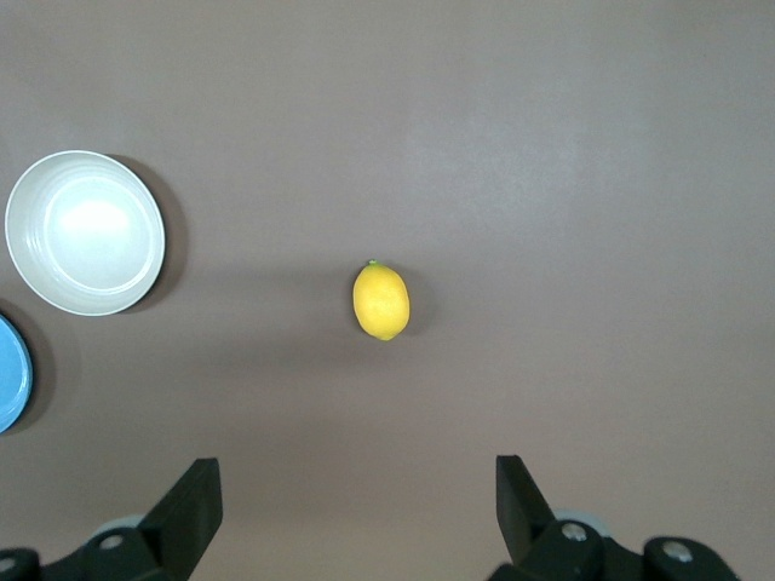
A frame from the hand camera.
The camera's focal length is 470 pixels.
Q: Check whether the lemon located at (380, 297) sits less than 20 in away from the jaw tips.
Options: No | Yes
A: Yes
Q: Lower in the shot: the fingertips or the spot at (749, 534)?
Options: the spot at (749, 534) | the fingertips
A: the spot at (749, 534)
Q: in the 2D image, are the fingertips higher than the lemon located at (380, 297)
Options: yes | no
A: no
